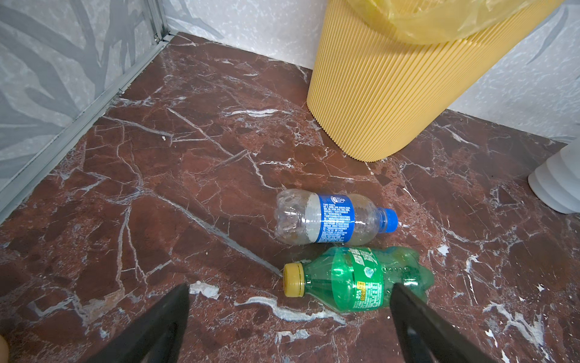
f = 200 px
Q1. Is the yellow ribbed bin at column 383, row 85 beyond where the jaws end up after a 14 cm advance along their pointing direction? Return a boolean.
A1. true

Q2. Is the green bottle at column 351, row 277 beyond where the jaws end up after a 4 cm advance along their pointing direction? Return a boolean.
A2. true

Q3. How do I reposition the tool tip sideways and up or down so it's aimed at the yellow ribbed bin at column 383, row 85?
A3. right 12.2 cm / up 7.3 cm

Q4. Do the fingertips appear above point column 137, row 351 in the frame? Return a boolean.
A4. true

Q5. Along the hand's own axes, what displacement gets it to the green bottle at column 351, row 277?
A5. right 6.3 cm / down 8.1 cm / forward 7.6 cm

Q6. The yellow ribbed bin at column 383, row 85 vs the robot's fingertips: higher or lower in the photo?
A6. higher

